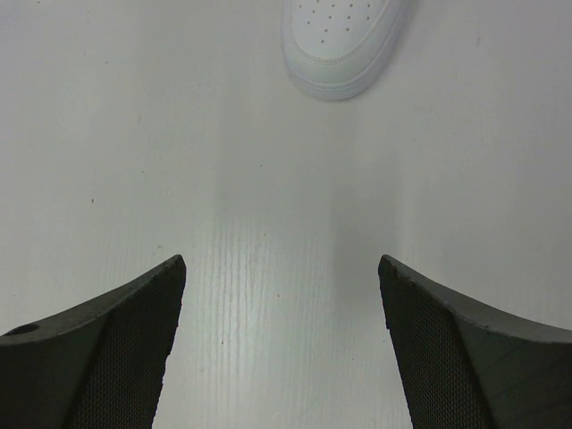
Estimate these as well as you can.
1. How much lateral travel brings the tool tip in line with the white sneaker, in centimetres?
Best guess: 4.0 cm right.
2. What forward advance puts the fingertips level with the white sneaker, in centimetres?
It's 16.3 cm.
